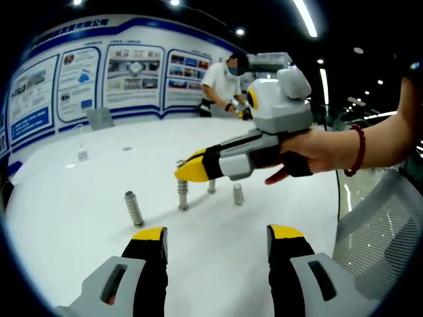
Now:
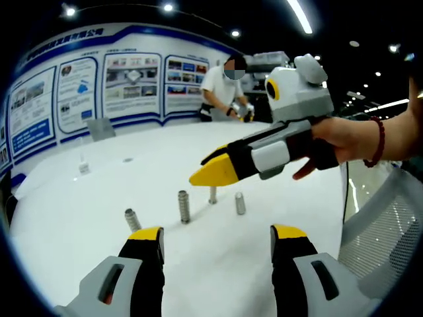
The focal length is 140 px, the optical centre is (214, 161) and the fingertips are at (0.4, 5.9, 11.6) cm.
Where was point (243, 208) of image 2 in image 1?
[241, 198]
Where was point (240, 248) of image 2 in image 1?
[237, 239]
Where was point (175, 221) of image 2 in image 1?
[173, 208]
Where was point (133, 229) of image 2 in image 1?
[132, 213]
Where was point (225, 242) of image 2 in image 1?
[223, 230]
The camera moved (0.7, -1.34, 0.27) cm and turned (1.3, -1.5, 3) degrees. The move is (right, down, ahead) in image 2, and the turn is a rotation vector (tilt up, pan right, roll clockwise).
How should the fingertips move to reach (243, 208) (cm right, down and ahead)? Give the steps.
In image 1: (241, 198)
Lens distortion: small
Without the rotation = (241, 198) rotated by (-1.3, 1.5, -3) degrees = (247, 200)
Parallax in y = 200 − 208 = -8 px, too small to triangulate
Depth by eye ≈ 23.6 cm
Right of the camera ≈ 5.2 cm
Down from the camera ≈ 8.2 cm
From the fingertips = (right, down, depth) − fingertips = (5.2, 8.2, 23.6) − (0.4, 5.9, 11.6) = (4.8, 2.3, 12.0) cm
Is that point where the fingertips would close? no
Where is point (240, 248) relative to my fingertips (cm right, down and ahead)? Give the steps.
In image 1: (237, 239)
Lens distortion: too large to triangulate
Depth by eye ≈ 16.3 cm
Right of the camera ≈ 3.5 cm
Down from the camera ≈ 11.9 cm
From the fingertips = (right, down, depth) − fingertips = (3.5, 11.9, 16.3) − (0.4, 5.9, 11.6) = (3.1, 6.0, 4.7) cm
Is that point where the fingertips would close? no
